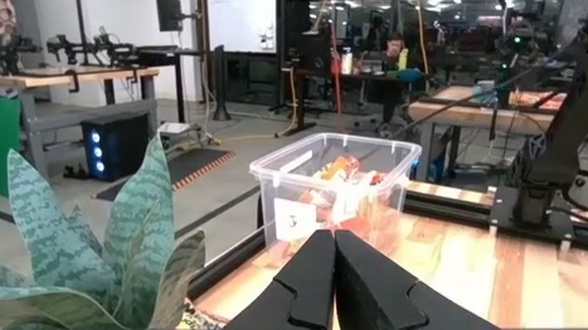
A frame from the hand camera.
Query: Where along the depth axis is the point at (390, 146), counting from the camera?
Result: 69.7 cm
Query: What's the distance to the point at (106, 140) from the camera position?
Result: 357.4 cm
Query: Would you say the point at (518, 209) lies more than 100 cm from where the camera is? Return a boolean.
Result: False
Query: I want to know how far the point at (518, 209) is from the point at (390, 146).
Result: 26.9 cm
